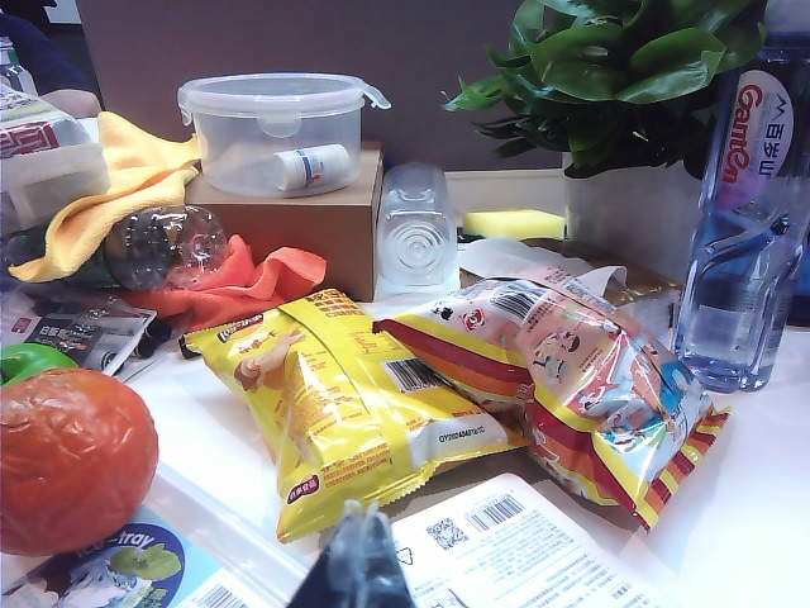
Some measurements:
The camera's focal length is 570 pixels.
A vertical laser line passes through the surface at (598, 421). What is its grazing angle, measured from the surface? 40 degrees
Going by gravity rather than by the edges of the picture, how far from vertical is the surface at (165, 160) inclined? 76 degrees
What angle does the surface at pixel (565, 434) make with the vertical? 16 degrees
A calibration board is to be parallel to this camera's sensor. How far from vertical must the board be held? 28 degrees
